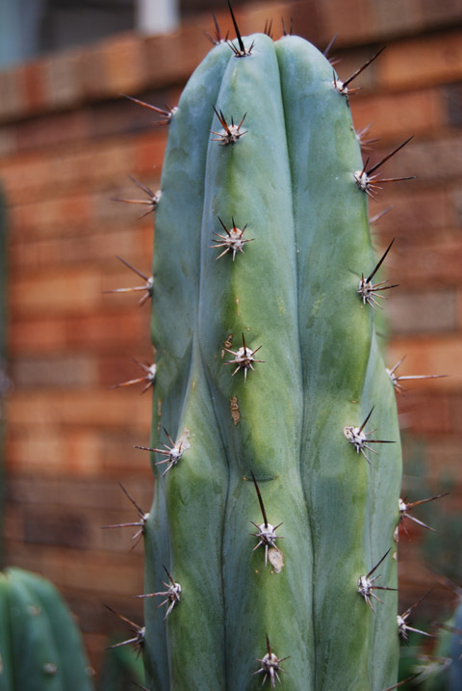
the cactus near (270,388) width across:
10.2 centimetres
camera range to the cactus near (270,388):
48.3 centimetres
